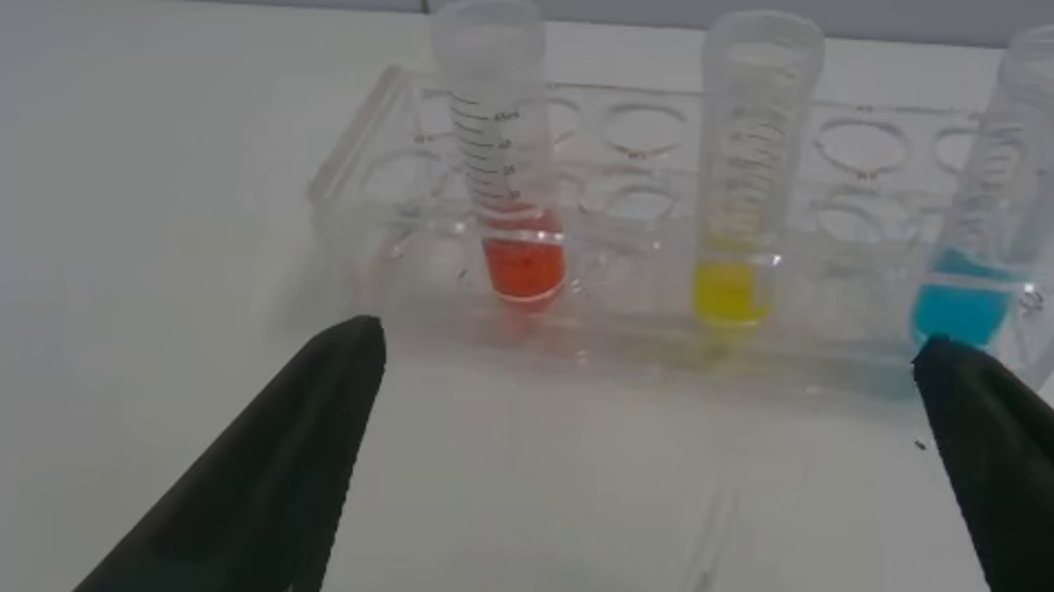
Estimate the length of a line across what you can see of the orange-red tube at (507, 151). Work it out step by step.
Actual span: about 2.6 cm
Endpoints: (461, 156), (549, 147)
Apparent span = sqrt((549 - 461)^2 + (156 - 147)^2) = 88 px
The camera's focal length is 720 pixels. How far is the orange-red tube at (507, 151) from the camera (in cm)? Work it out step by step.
Depth = focal length * actual span / apparent span = 720 * 2.6 / 88 = 21.3 cm
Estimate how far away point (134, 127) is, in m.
0.40
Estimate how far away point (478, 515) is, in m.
0.24
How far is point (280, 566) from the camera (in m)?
0.08
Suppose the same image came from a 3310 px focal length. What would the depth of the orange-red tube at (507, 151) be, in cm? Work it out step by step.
Depth = focal length * actual span / apparent span = 3310 * 2.6 / 88 = 97.8 cm
